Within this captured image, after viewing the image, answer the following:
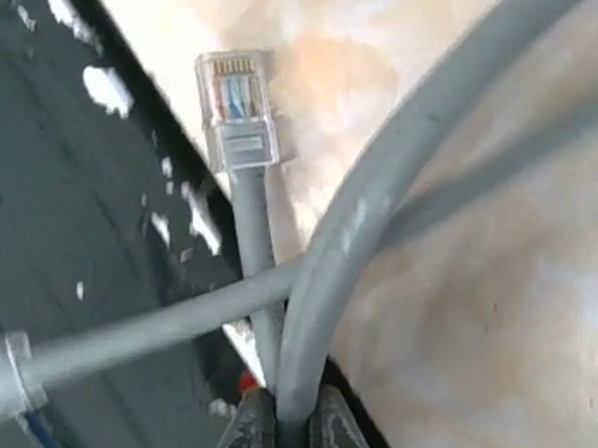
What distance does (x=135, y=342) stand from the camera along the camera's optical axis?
137 millimetres

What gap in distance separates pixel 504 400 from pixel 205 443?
6.2cm

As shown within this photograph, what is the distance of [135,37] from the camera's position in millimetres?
152

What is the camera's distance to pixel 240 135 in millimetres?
141

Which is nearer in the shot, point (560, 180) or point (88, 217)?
point (560, 180)

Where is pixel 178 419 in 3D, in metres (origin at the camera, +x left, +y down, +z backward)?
(0.026, 0.042, -0.156)

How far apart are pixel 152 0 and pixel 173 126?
0.079 feet

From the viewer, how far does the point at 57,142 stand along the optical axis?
0.517ft

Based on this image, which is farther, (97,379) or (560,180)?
(97,379)

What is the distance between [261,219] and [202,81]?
0.03 metres

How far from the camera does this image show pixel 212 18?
0.484ft

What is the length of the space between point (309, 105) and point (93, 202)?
5.0cm

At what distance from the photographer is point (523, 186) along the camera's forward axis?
135 millimetres

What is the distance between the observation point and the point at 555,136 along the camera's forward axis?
0.436ft

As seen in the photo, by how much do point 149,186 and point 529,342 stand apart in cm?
8.1

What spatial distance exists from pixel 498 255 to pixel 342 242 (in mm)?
36

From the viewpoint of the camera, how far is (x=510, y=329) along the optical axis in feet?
0.46

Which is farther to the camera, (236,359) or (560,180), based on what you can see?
(236,359)

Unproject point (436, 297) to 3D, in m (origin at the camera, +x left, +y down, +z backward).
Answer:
(-0.026, 0.014, -0.142)

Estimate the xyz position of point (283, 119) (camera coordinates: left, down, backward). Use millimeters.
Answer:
(3, -20, -146)

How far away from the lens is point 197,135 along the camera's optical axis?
0.496 ft
